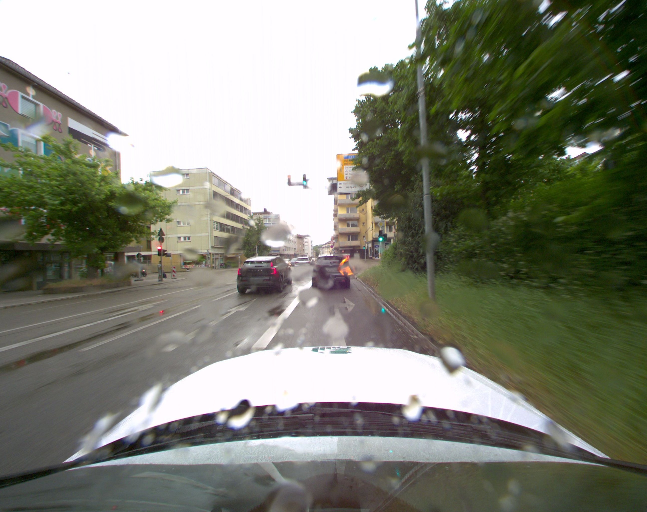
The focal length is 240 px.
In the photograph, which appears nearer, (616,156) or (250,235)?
(616,156)

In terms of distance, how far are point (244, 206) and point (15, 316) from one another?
59975mm

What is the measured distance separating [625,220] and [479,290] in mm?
2315

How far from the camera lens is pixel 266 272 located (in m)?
9.50

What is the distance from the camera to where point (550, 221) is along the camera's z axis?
341cm

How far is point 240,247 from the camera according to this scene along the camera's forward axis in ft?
200

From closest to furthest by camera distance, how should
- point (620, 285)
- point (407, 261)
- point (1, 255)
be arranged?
1. point (620, 285)
2. point (407, 261)
3. point (1, 255)

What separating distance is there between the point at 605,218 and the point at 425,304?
9.93 feet

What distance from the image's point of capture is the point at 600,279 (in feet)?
12.0

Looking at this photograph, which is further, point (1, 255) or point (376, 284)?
point (1, 255)

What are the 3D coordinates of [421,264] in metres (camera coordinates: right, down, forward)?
(3.33, 0.34, 8.64)

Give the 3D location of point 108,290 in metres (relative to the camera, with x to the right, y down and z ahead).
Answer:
(-13.28, 2.15, 14.67)

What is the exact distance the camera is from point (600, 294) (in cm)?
355

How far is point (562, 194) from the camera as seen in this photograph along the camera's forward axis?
13.6ft

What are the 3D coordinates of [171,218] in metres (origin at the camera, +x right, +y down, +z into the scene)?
(-11.95, -2.68, 18.45)

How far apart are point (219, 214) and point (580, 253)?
176ft

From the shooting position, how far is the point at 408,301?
20.0 ft

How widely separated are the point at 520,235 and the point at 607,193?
190 centimetres

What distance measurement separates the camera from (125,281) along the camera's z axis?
16.8 m

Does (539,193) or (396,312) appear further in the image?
(396,312)

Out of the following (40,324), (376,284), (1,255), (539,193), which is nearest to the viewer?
(539,193)

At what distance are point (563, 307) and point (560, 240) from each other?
1788 millimetres

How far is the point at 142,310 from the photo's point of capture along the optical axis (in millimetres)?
7258
